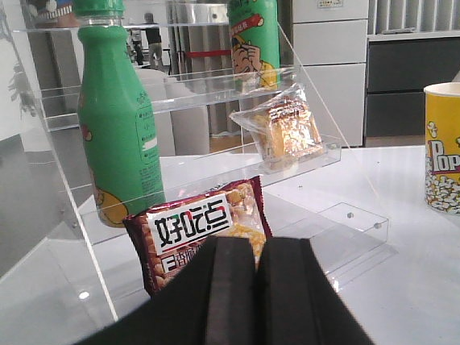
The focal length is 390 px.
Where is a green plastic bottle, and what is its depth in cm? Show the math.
Position in the image: (115, 106)
Edges: (79, 117), (151, 103)
Size in the image = √((151 − 79)² + (117 − 103)²) = 73 px
Physical size ≈ 6.3 cm
Distance from the camera = focal length × physical size ÷ size in the image = 390 × 6.3 ÷ 73 = 33.7 cm
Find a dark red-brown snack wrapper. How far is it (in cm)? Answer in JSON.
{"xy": [169, 231], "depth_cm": 34.8}
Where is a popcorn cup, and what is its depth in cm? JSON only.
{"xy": [455, 160], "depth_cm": 55.1}
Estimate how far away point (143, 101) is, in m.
0.36
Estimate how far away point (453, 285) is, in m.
0.43
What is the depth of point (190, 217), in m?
0.36
